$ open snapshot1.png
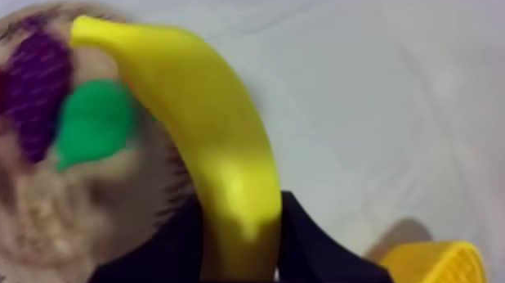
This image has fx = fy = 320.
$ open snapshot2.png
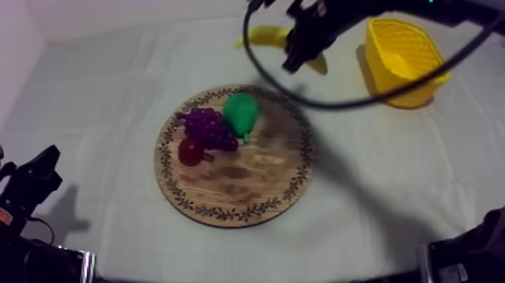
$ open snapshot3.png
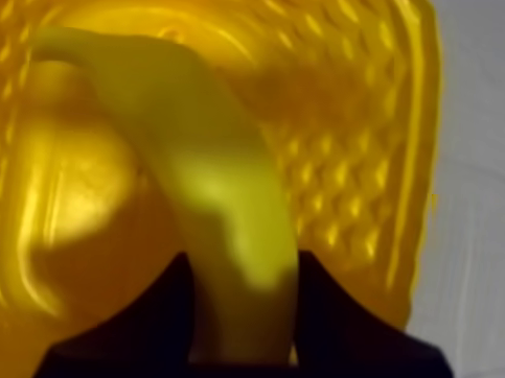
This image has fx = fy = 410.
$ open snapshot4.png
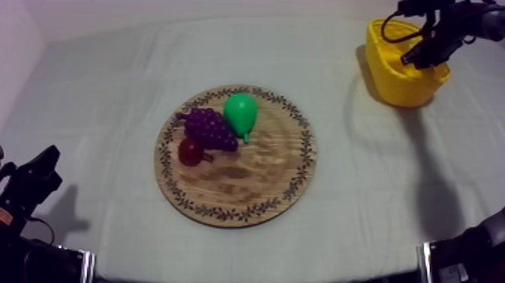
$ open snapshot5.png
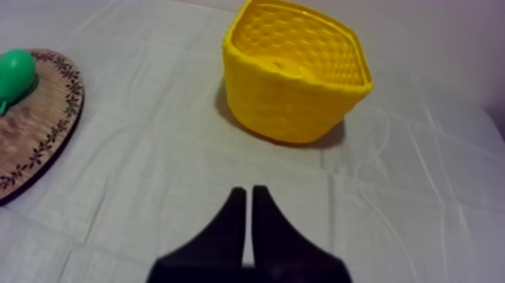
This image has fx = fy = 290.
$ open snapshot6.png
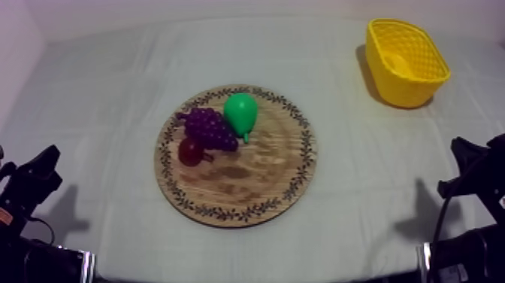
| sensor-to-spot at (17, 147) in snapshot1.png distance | 23.9 cm |
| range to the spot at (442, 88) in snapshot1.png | 41.8 cm |
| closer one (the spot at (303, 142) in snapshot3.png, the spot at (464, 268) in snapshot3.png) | the spot at (303, 142) in snapshot3.png |
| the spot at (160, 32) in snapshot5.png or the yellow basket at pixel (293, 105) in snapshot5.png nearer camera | the yellow basket at pixel (293, 105) in snapshot5.png |
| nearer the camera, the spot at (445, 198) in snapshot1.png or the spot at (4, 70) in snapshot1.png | the spot at (4, 70) in snapshot1.png |
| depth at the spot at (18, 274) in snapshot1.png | 22.0 cm |
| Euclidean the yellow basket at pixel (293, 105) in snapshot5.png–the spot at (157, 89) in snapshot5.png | 19.0 cm |
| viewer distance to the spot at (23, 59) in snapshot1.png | 20.7 cm |
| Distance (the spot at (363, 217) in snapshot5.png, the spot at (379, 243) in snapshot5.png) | 3.7 cm |
